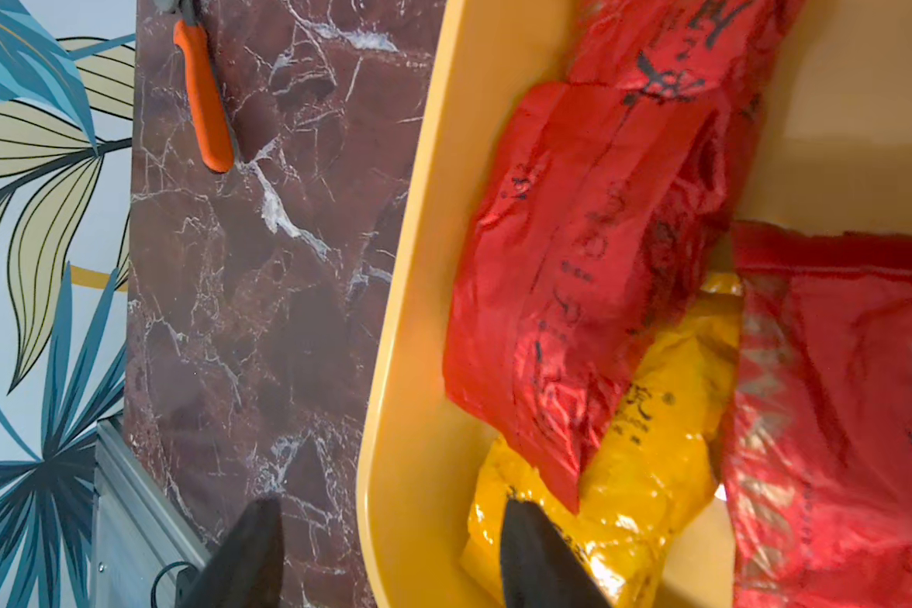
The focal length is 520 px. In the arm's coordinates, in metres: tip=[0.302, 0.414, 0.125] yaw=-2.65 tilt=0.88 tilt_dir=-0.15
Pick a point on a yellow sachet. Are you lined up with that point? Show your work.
Yellow sachet: pixel (648, 464)
Where the gripper would land if lowered straight down: (544, 441)
Error right in the image ≈ 0.020 m
Error up in the image ≈ -0.005 m
Image right, in the arm's axes = (cos(yaw), sin(yaw)) = (cos(-2.65), sin(-2.65)) = (-0.882, -0.472)
Image up, in the arm's axes = (-sin(yaw), cos(yaw)) = (0.472, -0.882)
Move = error right * image right + error up * image up = 0.020 * (-0.882, -0.472) + (-0.005) * (0.472, -0.882) = (-0.020, -0.005) m
New position = tip + move = (0.302, 0.414) + (-0.020, -0.005) = (0.282, 0.409) m
Distance to move = sqrt((-0.020)^2 + (-0.005)^2) = 0.021 m
Lined up (within 0.02 m)? 0.021 >= 0.02, so no
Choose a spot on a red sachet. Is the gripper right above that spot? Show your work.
Red sachet: pixel (582, 255)
Where the gripper would land if lowered straight down: (544, 441)
Error right in the image ≈ 0.012 m
Error up in the image ≈ 0.046 m
Image right, in the arm's axes = (cos(yaw), sin(yaw)) = (cos(-2.65), sin(-2.65)) = (-0.882, -0.472)
Image up, in the arm's axes = (-sin(yaw), cos(yaw)) = (0.472, -0.882)
Move = error right * image right + error up * image up = 0.012 * (-0.882, -0.472) + 0.046 * (0.472, -0.882) = (0.011, -0.046) m
New position = tip + move = (0.302, 0.414) + (0.011, -0.046) = (0.313, 0.368) m
Distance to move = sqrt(0.011^2 + (-0.046)^2) = 0.047 m
Lined up (within 0.02 m)? 0.047 >= 0.02, so no
